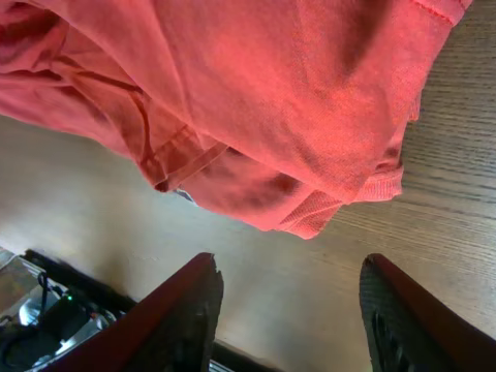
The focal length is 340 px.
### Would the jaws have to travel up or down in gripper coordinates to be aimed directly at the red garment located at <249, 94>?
Up.

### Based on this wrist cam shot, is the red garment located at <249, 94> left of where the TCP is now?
Yep.

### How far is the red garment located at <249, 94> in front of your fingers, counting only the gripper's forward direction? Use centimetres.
6.8 cm.

